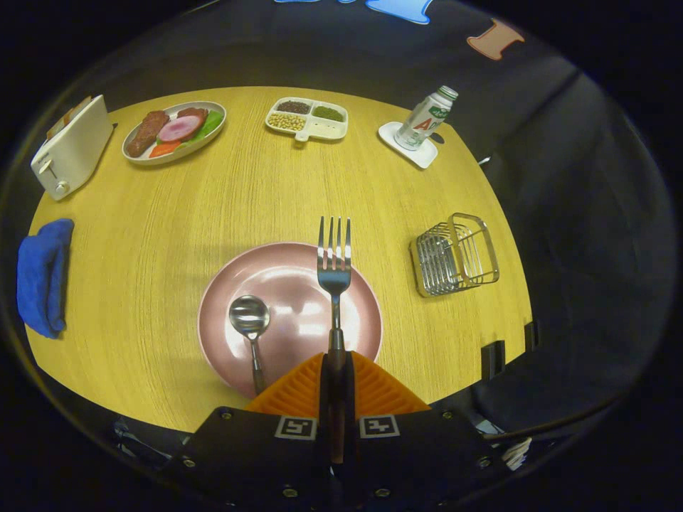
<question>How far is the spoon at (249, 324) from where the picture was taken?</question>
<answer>About 21.2 centimetres from the camera.</answer>
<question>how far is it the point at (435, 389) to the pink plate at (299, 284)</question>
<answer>Somewhere around 26.7 centimetres.</answer>
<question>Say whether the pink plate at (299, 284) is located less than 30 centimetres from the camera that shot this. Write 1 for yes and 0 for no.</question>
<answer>1</answer>
